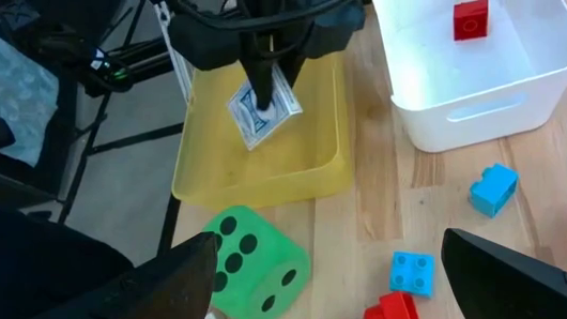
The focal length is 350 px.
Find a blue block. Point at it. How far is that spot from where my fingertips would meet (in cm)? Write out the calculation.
Where the fingertips would meet: at (338, 250), depth ≈ 10.9 cm
Blue block: at (411, 272), depth ≈ 28.1 cm
Forward = object depth − fingertip depth = 28.1 − 10.9 = 17.2 cm
Right of the fingertips ≈ 7.5 cm
Down from the fingertips ≈ 4.7 cm
Total distance = √(forward² + right² + down²) = √(17.2² + 7.5² + 4.7²) = 19.3 cm
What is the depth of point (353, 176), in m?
0.364
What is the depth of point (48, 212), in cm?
204.4
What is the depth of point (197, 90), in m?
0.439
